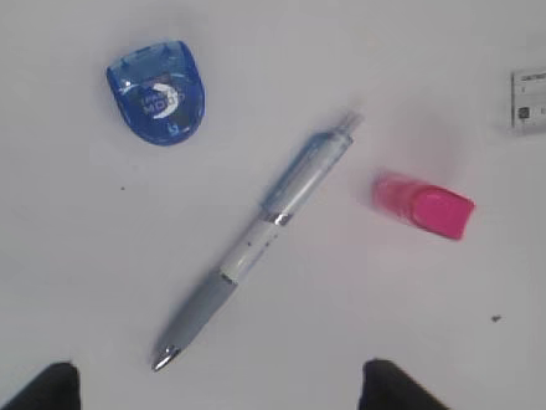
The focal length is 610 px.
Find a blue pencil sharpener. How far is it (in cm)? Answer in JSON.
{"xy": [159, 92], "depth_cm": 24.7}
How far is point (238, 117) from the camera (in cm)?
27.4
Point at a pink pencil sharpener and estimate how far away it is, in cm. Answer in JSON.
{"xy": [423, 206], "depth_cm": 25.6}
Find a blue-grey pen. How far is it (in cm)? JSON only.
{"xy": [252, 240], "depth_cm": 27.7}
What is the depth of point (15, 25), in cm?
25.5
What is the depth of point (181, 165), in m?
0.274
